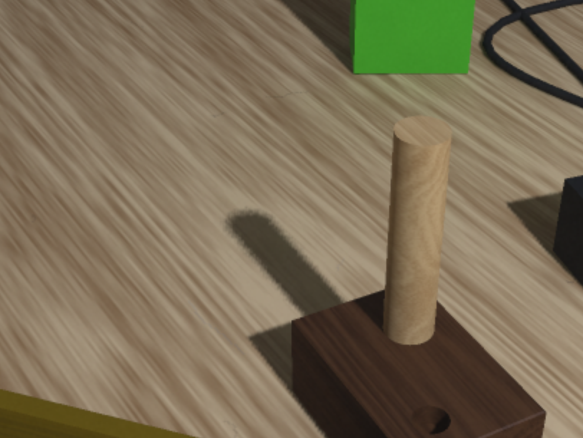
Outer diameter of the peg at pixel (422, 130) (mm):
14 millimetres
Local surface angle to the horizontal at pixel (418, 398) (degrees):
0 degrees
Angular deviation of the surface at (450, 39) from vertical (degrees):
0 degrees
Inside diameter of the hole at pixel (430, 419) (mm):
10 millimetres
